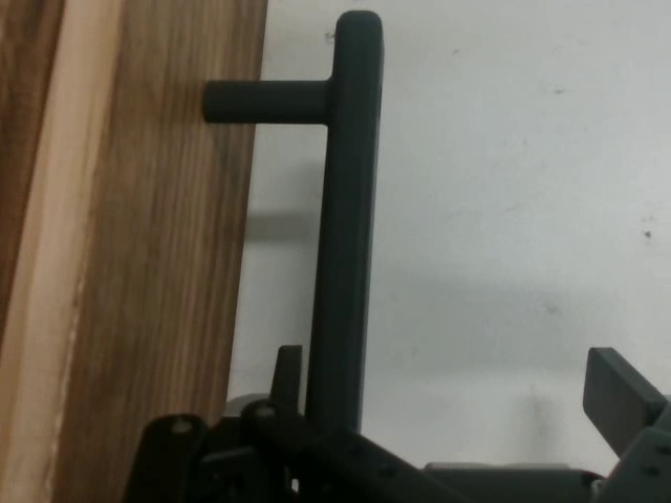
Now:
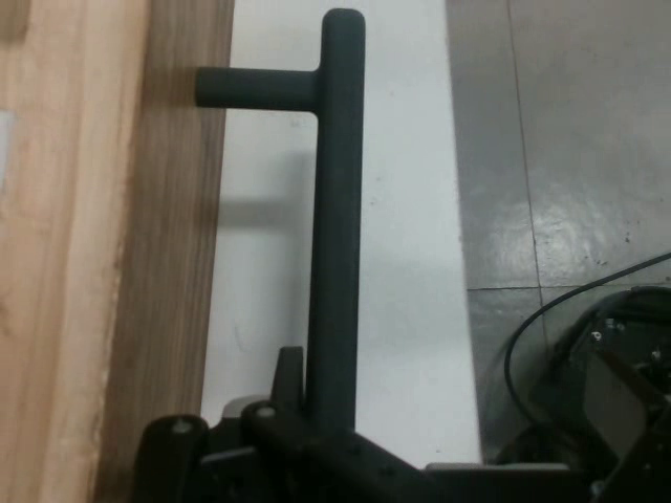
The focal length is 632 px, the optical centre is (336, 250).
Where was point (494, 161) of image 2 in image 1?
out of view
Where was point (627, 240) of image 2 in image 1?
out of view
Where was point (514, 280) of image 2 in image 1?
out of view
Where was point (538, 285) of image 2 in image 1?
out of view
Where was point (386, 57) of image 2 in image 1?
out of view
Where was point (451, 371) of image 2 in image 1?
out of view
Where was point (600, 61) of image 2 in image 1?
out of view
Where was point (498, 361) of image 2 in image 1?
out of view
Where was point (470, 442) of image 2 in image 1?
out of view
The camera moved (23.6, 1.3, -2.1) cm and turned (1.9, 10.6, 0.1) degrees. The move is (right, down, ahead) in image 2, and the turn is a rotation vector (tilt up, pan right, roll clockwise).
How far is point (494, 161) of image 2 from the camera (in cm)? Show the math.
In image 1: out of view, so can't triangulate
Estimated depth ≈ 93.5 cm
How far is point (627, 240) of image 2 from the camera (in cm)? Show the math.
In image 1: out of view, so can't triangulate
Estimated depth ≈ 91.6 cm
